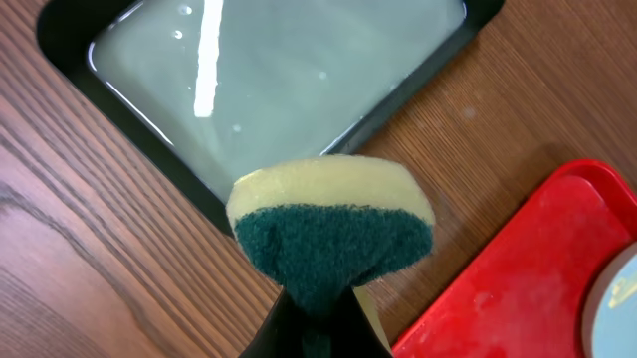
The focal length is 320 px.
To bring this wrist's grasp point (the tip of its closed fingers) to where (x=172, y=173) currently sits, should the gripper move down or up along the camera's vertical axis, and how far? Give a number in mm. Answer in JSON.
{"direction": "up", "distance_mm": 38}

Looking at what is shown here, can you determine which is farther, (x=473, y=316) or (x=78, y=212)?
(x=473, y=316)

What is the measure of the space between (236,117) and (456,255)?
0.214 meters

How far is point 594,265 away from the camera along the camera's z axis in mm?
299

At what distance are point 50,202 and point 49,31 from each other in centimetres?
11.4

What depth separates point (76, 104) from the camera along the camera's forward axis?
226mm

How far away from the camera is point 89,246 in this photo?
23.0cm

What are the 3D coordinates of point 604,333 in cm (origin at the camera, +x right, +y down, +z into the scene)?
(26.6, 14.3, 29.8)

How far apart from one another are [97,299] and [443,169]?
0.286 m

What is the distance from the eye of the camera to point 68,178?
0.227 m

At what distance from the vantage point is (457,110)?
0.893 ft

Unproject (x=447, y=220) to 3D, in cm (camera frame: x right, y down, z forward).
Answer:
(10.9, 3.4, 27.4)

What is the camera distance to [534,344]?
292 mm

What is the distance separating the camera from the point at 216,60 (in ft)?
0.775

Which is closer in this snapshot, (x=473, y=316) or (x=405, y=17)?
(x=405, y=17)

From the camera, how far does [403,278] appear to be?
0.883 feet

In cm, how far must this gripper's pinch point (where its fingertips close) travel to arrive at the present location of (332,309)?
1.9

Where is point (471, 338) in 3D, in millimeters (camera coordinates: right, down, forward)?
(134, 139, 281)

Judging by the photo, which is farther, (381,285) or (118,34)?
(381,285)

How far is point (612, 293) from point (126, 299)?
0.415m

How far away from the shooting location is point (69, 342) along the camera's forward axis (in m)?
0.230

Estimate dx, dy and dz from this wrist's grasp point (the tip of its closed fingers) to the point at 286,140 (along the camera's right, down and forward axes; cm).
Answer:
(-2.4, -6.4, 15.1)

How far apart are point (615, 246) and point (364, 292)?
0.248 m

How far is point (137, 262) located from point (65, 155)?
91 millimetres

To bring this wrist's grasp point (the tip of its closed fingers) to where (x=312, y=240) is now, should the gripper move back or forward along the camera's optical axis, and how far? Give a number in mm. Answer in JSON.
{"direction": "back", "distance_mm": 23}
